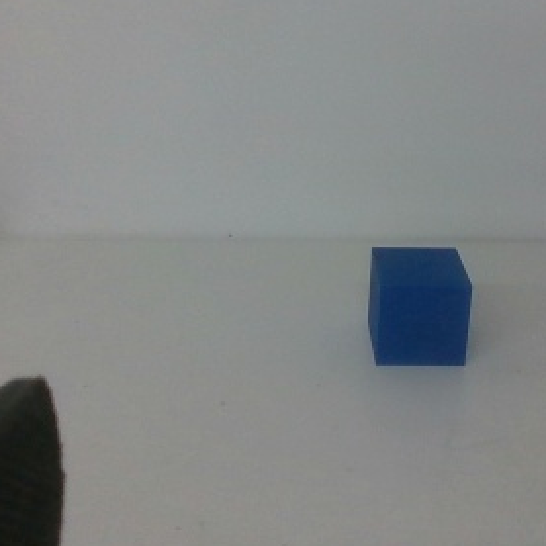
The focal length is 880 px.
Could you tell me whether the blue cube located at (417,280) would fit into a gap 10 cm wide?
yep
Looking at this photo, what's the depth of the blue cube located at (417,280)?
48.8 cm
